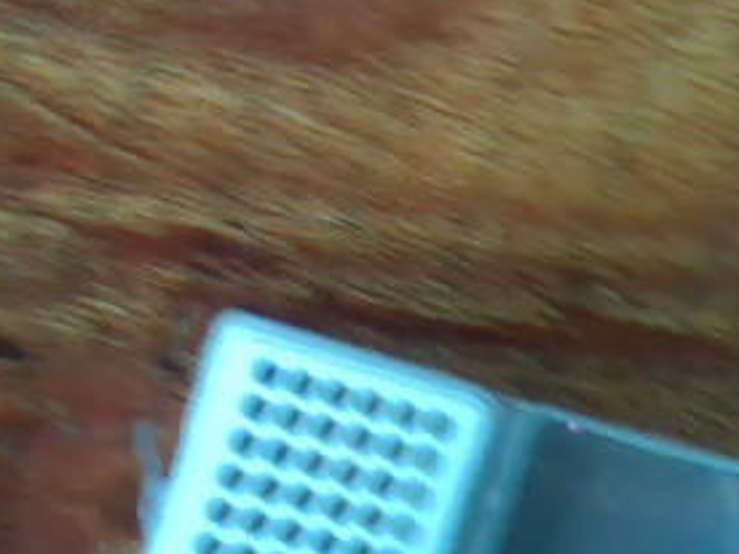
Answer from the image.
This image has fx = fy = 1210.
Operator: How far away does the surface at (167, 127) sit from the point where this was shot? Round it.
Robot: 40cm
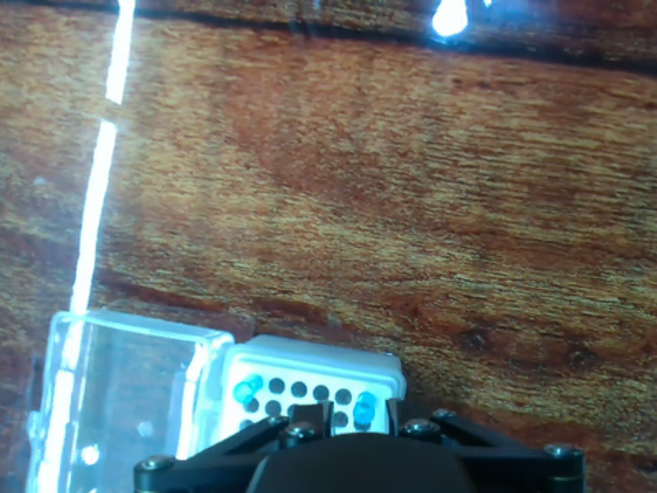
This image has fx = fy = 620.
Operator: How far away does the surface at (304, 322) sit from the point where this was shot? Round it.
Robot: 35cm
